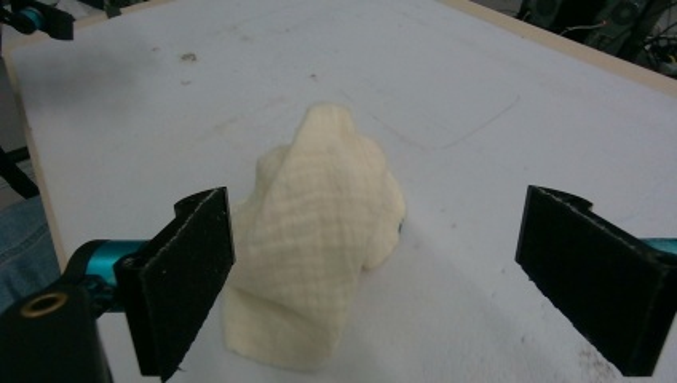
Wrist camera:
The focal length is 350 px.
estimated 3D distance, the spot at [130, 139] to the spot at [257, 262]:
8.9in
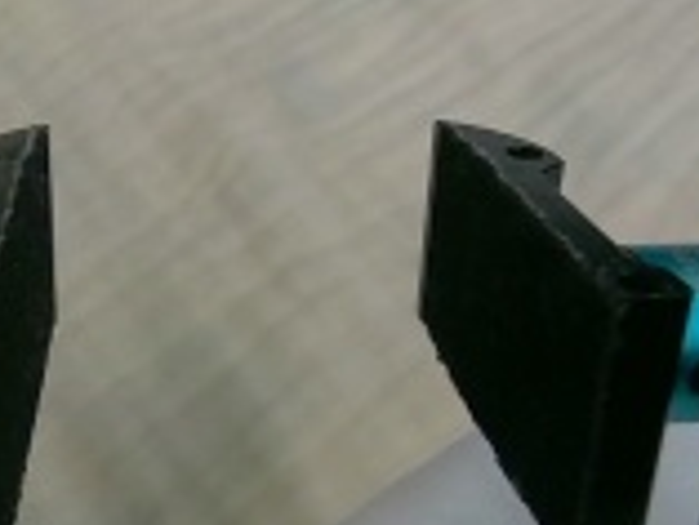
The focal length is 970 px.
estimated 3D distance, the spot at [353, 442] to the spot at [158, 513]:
1.4in
